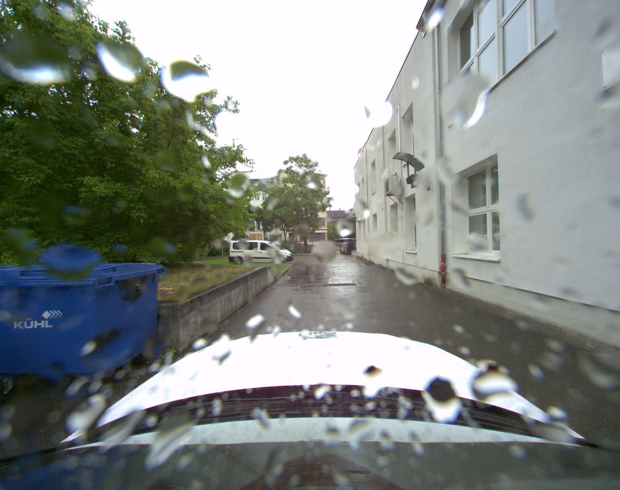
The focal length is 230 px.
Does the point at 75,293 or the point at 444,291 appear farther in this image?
the point at 444,291

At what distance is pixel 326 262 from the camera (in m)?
17.7

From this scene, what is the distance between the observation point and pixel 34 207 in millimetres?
5318

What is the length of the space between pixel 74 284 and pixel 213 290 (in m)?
2.08

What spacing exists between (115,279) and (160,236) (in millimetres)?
7229

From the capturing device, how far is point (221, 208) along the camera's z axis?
8.15m

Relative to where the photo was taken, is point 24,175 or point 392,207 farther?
point 392,207

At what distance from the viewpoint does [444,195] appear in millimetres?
7064

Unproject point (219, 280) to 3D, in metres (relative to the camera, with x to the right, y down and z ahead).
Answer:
(-2.13, 0.82, 5.22)

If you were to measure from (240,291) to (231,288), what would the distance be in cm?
57

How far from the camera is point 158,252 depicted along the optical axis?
6421mm

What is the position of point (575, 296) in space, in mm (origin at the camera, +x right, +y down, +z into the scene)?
(3960, 788, 3512)

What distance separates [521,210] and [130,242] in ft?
30.5

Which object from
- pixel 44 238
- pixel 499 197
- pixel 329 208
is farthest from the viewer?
pixel 329 208

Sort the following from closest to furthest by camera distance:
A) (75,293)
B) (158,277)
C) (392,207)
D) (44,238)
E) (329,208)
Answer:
(75,293) < (158,277) < (44,238) < (392,207) < (329,208)

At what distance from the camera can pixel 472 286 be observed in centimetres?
597

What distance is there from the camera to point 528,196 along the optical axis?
425 centimetres

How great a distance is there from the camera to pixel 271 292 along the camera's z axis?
767cm

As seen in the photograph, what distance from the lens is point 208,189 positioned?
315 inches

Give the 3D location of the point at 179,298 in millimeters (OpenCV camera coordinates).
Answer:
(-2094, 849, 3599)

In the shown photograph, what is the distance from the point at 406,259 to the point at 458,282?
346cm

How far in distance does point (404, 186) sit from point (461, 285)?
197 inches

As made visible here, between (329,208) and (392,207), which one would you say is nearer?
(392,207)
